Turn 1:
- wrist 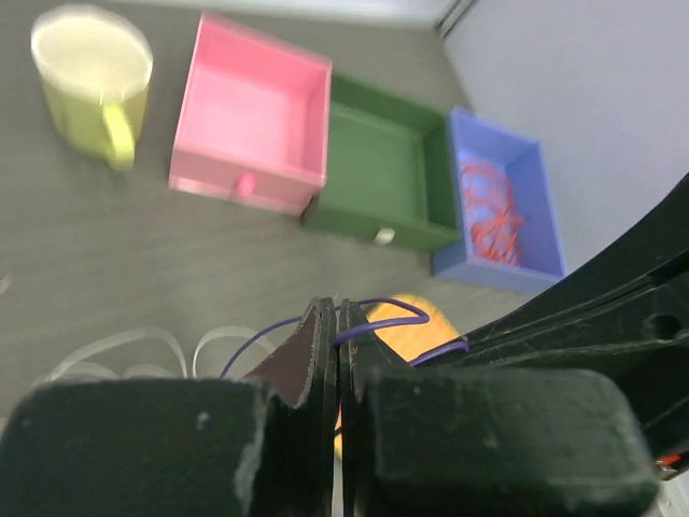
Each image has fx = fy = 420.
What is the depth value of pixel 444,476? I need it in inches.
Looks like 1.2 in.
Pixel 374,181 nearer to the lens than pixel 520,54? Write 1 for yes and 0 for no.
1
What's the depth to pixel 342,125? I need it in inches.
Around 22.5 in.
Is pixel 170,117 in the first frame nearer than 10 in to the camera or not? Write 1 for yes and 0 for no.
0
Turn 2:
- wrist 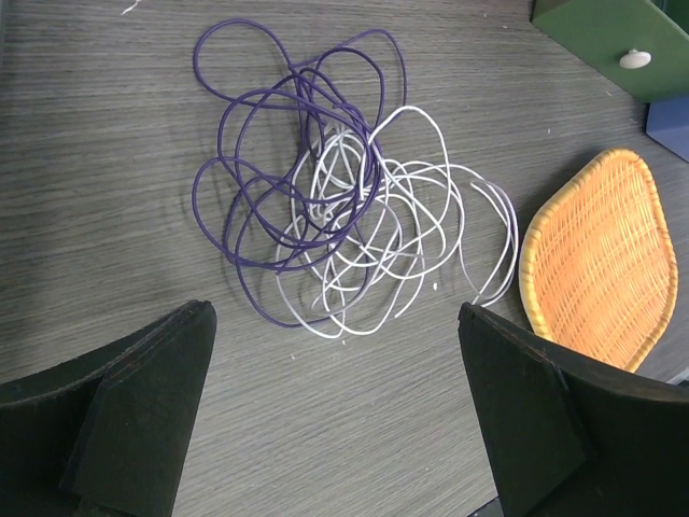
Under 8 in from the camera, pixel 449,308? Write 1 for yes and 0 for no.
0
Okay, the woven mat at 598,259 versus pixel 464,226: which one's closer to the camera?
Pixel 464,226 is nearer the lens.
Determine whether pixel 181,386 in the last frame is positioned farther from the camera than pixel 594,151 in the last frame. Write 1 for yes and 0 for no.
0
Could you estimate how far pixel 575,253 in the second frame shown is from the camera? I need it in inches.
Around 14.4 in.
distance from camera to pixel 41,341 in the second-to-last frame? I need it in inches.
13.7 in from the camera.
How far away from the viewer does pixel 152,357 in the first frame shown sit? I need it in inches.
Roughly 14.9 in.
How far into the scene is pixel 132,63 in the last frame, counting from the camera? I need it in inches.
Pixel 132,63 in the last frame sits about 7.9 in away.
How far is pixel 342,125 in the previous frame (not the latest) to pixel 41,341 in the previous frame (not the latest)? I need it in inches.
That's roughly 16.4 in.
